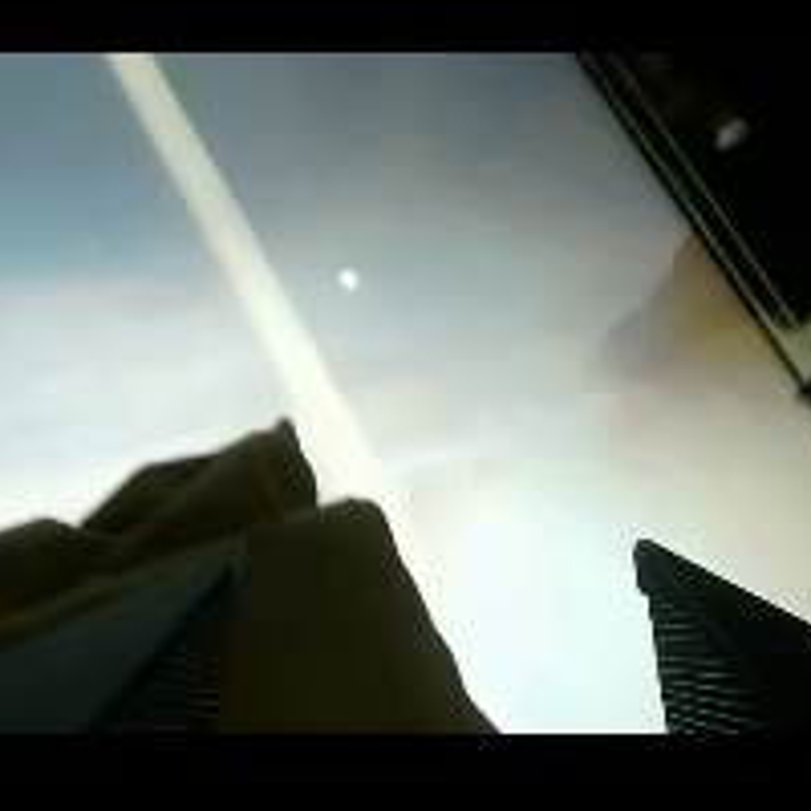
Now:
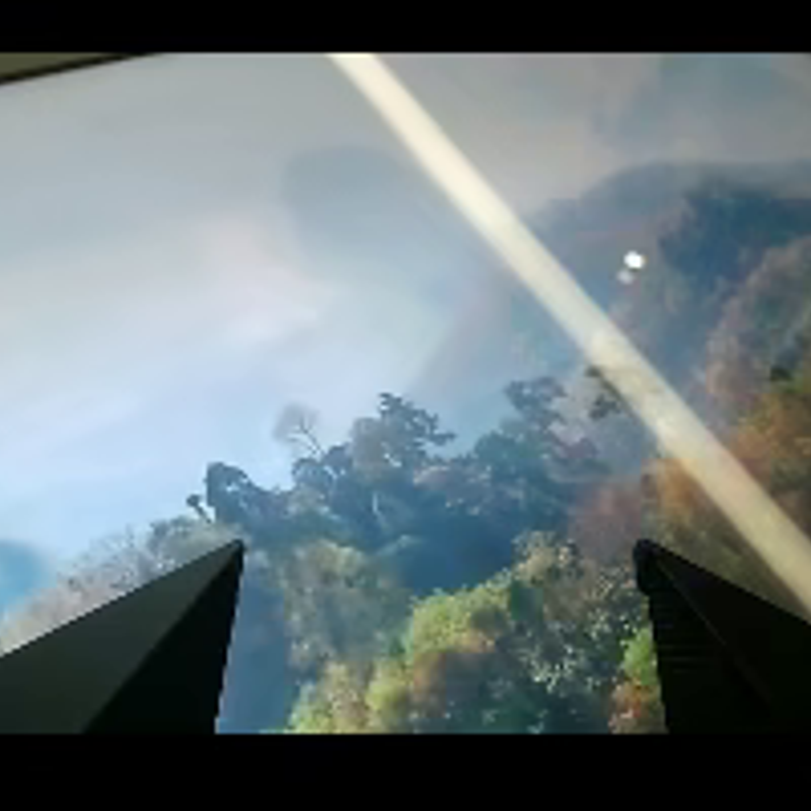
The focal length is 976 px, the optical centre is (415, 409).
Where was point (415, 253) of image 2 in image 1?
out of view
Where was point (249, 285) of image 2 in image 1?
out of view
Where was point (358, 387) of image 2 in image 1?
out of view
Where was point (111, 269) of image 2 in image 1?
out of view
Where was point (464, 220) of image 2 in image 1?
out of view
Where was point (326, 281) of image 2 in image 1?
out of view
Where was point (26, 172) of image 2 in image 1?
out of view
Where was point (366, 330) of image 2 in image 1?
out of view
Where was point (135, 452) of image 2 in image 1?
out of view
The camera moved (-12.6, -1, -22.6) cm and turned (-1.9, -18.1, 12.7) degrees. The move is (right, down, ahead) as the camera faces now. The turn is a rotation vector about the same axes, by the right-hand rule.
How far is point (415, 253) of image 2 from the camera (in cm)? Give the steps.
In image 1: out of view, so can't triangulate
Depth ≈ 68.7 cm
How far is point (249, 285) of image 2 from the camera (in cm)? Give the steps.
In image 1: out of view, so can't triangulate
Depth ≈ 64.4 cm
